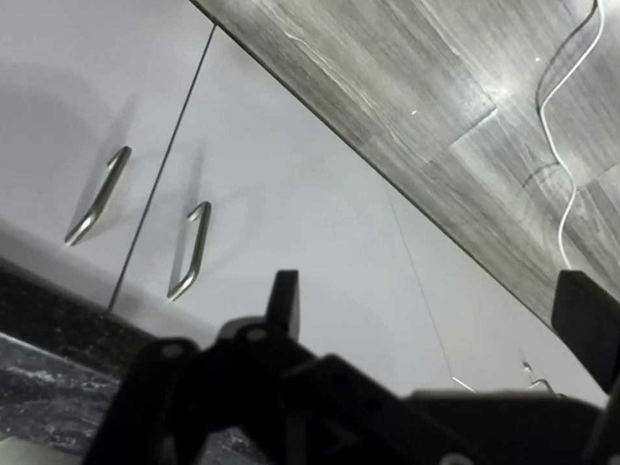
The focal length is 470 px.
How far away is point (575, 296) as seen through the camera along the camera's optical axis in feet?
0.467

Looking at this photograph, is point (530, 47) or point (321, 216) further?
point (530, 47)

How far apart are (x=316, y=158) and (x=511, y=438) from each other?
2.467 ft

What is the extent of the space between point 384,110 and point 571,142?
0.497m

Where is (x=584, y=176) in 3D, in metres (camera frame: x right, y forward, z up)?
(0.733, 1.231, 0.150)

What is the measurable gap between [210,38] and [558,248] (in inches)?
45.04

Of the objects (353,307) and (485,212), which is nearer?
(353,307)

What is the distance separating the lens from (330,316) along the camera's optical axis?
0.514 metres

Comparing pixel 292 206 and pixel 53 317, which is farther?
pixel 292 206

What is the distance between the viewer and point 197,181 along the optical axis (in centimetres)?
48.8

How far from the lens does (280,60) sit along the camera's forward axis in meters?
1.003

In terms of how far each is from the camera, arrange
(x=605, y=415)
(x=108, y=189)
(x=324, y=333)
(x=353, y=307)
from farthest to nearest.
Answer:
(x=353, y=307) > (x=324, y=333) > (x=108, y=189) > (x=605, y=415)

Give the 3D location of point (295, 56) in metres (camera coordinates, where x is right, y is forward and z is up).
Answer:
(-0.030, 0.999, 0.370)

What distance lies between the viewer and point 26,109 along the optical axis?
373 mm

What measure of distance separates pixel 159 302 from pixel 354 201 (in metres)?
0.527

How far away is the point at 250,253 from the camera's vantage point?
0.478 meters

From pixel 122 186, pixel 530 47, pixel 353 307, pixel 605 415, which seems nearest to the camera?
pixel 605 415

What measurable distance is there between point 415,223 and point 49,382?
0.878 meters

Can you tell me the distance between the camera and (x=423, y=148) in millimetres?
1152

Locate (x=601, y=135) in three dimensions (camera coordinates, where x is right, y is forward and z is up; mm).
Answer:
(734, 1158, 245)

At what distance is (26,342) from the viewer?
251mm

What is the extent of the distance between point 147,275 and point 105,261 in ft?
0.104

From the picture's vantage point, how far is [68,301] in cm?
28.3
